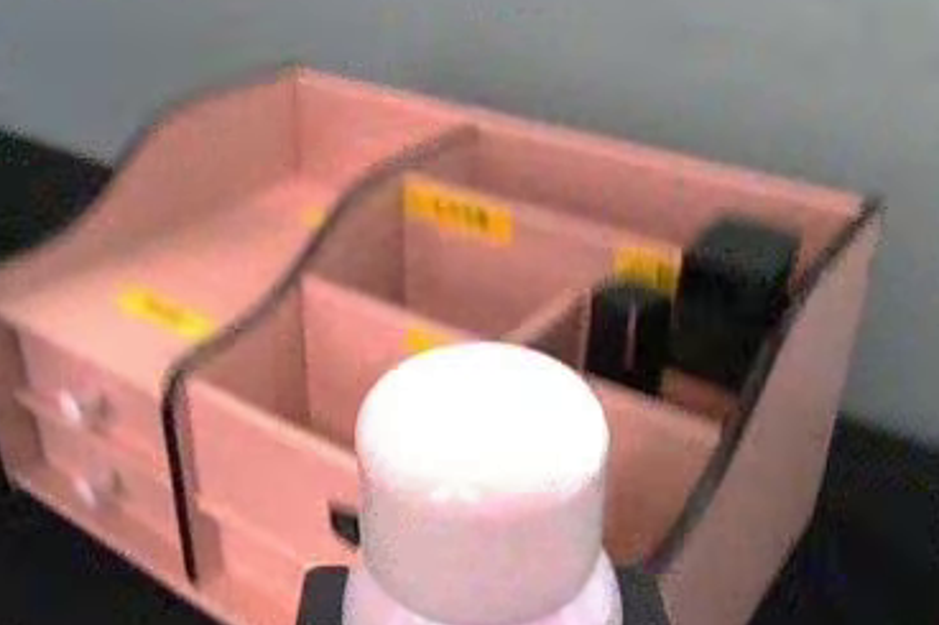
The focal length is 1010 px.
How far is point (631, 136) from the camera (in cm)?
49.3
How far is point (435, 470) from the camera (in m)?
0.124
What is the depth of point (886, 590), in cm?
36.5
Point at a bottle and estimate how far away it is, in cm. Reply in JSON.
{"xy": [480, 608], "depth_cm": 12.9}
